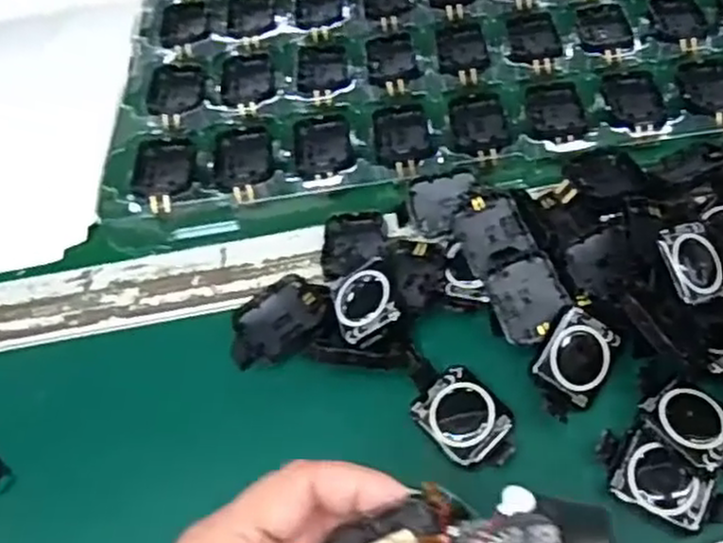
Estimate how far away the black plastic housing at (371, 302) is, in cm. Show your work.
Edge pixels: (355, 270), (376, 341)
True size ≈ 3.5 cm
Size in pixels = sqrt((376 - 355)^2 + (341 - 270)^2) = 74 px
Focal length ≈ 710 px
Distance = focal length * true size / size in pixels = 710 * 3.5 / 74 = 33.6 cm
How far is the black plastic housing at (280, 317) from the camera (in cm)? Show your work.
Edge pixels: (231, 349), (329, 293)
True size ≈ 5.5 cm
Size in pixels = sqrt((329 - 231)^2 + (349 - 293)^2) = 113 px
Distance = focal length * true size / size in pixels = 710 * 5.5 / 113 = 34.6 cm
